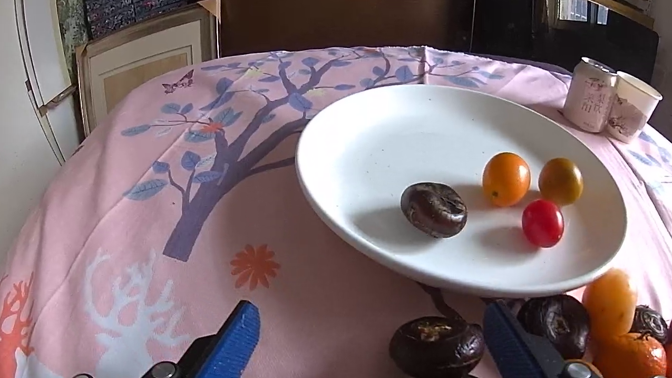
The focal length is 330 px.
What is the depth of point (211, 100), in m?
0.359
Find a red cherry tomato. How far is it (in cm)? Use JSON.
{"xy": [543, 226], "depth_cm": 18.2}
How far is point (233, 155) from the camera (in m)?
0.270
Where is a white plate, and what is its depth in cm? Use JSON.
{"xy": [376, 143], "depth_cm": 27.3}
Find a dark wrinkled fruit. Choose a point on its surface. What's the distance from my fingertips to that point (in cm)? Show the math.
Where the fingertips would meet: at (370, 304), depth ~ 13.1 cm
Dark wrinkled fruit: at (435, 209), depth ~ 18.1 cm
Ahead = object depth - fingertip depth = 18.1 - 13.1 = 5.0 cm
Right of the fingertips ~ 3.7 cm
Down from the fingertips ~ -4.1 cm
Distance = sqrt(ahead**2 + right**2 + down**2) = sqrt(5.0**2 + 3.7**2 + (-4.1)**2) = 7.4 cm
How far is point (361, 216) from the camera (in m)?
0.207
